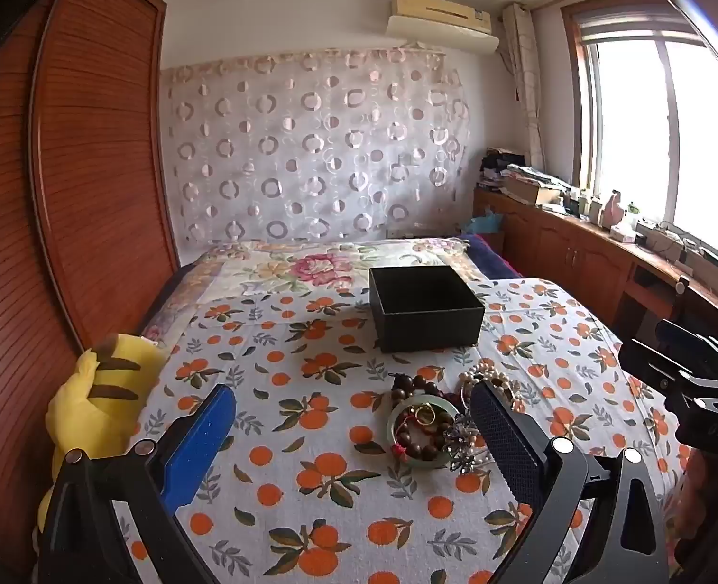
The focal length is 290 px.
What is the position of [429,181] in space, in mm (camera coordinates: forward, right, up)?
(2117, 553, 860)

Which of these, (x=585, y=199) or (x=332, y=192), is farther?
(x=332, y=192)

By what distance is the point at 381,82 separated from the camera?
1.729 metres

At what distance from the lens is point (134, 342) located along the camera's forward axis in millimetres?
450

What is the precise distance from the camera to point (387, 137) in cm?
193.7

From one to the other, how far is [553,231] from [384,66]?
1.625 meters

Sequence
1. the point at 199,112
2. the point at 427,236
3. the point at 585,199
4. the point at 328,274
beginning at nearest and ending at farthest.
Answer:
1. the point at 328,274
2. the point at 585,199
3. the point at 199,112
4. the point at 427,236

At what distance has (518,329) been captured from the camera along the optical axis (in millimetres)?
381

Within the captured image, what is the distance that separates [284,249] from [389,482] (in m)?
1.353

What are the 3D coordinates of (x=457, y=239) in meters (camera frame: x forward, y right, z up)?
(1.570, 0.560, 0.298)

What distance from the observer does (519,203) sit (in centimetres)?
169.2

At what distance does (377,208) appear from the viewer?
2191 mm

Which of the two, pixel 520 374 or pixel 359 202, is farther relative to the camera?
pixel 359 202

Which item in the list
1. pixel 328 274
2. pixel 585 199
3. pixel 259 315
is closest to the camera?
pixel 259 315

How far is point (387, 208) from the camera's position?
220.1cm

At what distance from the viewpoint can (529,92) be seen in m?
1.531

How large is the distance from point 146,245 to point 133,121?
0.519m

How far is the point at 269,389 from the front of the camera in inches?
11.56

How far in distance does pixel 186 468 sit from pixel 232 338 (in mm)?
335

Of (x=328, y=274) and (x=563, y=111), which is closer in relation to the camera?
(x=328, y=274)

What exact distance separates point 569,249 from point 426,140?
130.0 centimetres

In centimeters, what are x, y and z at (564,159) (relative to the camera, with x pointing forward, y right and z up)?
(156.8, 149.5, 98.0)

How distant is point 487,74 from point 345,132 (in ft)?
4.367
